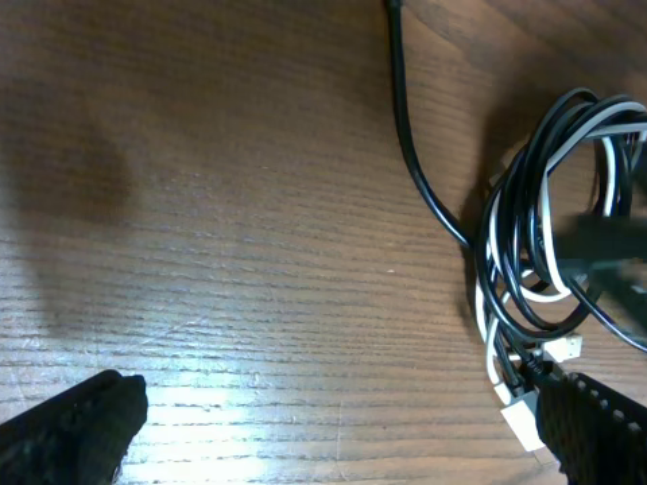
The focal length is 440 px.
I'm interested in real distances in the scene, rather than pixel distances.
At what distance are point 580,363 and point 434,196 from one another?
135mm

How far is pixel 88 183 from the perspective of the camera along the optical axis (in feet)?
0.423

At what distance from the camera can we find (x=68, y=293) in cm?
13.3

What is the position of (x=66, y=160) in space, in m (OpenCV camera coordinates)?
(-0.072, -0.023, 0.126)

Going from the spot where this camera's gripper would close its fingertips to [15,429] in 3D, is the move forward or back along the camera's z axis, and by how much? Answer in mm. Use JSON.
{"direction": "back", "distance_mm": 26}

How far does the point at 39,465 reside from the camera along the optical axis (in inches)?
2.80

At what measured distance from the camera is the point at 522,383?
0.191 m

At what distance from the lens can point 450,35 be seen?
0.521 feet

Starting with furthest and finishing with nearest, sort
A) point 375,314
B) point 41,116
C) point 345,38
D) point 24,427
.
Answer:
1. point 375,314
2. point 345,38
3. point 41,116
4. point 24,427

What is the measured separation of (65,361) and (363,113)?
0.125 metres

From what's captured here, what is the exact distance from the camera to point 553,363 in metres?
0.198

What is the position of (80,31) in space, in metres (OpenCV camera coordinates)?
(-0.066, -0.057, 0.121)

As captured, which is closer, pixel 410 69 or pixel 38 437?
pixel 38 437

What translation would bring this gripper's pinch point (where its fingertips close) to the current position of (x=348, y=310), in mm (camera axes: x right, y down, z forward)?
(6, -8, 73)

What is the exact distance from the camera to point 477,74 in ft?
0.545

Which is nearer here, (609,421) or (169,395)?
(609,421)

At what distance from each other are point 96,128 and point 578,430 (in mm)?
141

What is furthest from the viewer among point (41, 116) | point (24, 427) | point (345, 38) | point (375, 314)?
point (375, 314)

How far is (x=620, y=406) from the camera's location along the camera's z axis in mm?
73

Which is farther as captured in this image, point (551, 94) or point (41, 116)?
point (551, 94)

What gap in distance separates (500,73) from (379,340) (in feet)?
0.383

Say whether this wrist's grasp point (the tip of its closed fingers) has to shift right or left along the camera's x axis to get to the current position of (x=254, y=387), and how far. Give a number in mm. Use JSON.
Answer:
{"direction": "left", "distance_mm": 29}

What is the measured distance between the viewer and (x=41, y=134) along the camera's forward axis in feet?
0.402

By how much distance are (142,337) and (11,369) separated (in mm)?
36

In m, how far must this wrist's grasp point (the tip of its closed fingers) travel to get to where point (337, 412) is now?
0.087

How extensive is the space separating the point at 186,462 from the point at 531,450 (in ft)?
0.530

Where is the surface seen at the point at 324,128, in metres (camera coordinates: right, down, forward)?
(0.001, -0.039, 0.150)
